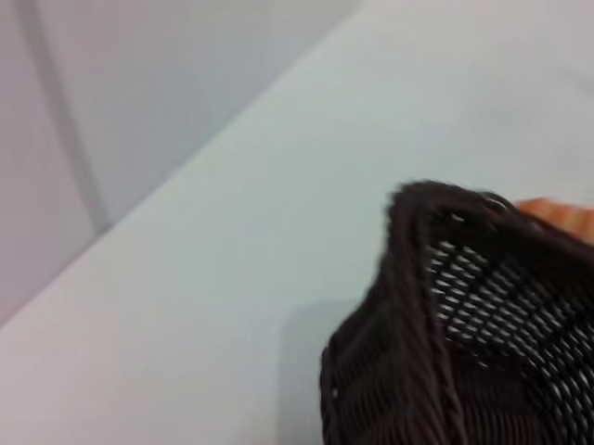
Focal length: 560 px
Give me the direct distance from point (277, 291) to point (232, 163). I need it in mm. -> roughly 126 mm
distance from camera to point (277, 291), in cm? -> roughly 43.3 cm
